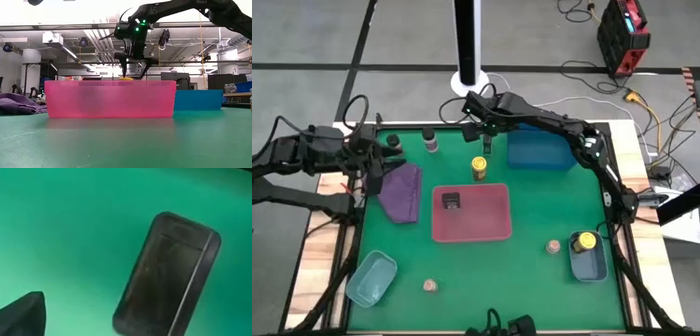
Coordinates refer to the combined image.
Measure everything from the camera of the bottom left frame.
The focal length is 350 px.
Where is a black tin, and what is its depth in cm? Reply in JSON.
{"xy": [168, 283], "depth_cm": 14.9}
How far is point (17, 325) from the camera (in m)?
0.082
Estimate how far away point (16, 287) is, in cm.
23.6
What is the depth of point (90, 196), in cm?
23.4
